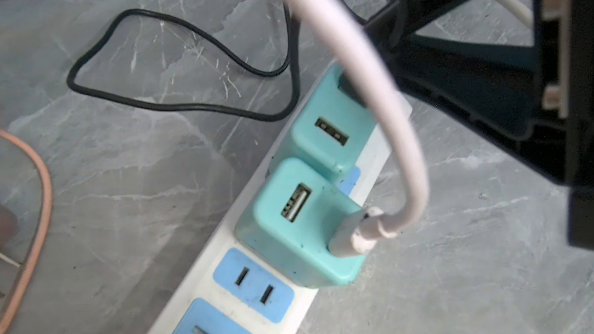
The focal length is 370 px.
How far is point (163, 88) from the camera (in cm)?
20.1
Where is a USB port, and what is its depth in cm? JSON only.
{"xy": [296, 201], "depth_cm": 12.3}
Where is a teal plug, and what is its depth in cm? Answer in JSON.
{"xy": [326, 138], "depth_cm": 12.9}
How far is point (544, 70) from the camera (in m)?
0.093
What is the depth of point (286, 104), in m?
0.217
